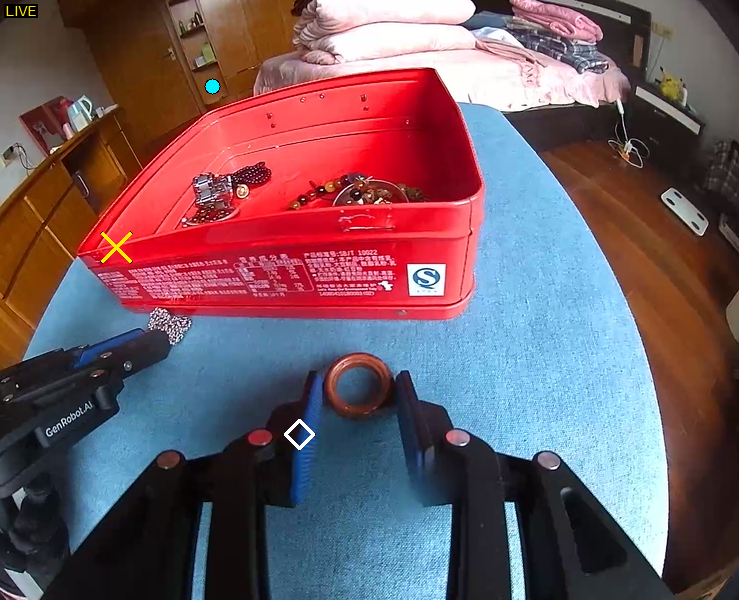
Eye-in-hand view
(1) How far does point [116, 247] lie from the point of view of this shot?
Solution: approximately 12.2 cm
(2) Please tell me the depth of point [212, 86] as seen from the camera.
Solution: approximately 237.8 cm
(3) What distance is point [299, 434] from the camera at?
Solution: approximately 7.6 cm
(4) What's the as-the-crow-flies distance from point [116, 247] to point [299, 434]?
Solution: approximately 14.3 cm
